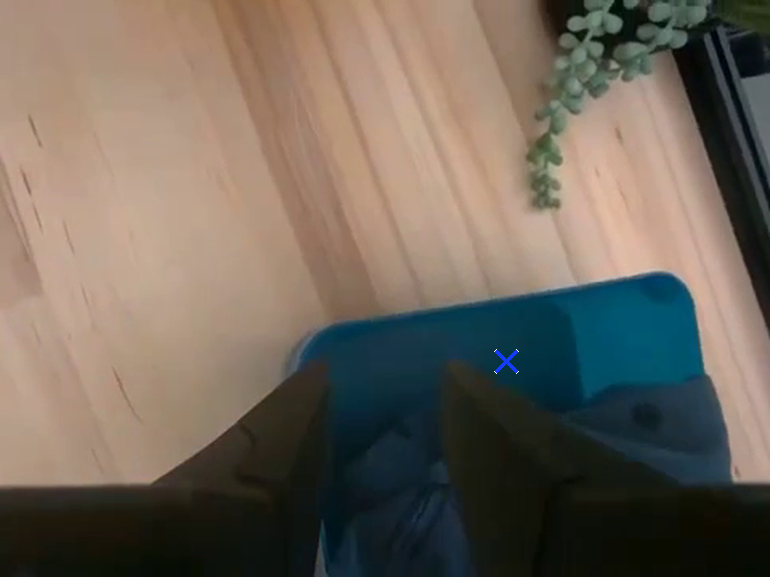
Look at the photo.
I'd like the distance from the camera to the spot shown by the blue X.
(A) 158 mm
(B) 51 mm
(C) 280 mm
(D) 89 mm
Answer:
(C) 280 mm
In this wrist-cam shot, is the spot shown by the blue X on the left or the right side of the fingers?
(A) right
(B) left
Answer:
(A) right
